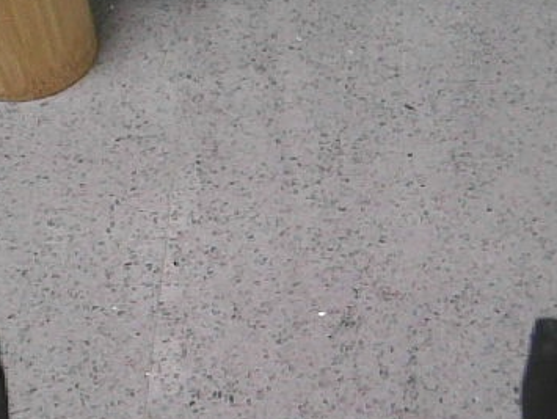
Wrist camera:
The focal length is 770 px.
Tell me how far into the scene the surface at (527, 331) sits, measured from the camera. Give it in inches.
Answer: 13.2 in
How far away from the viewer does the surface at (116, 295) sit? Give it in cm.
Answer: 34.5 cm
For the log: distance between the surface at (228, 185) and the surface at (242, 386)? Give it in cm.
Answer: 10.4 cm
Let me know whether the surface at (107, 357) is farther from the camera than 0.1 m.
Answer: yep
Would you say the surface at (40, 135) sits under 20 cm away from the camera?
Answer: nope
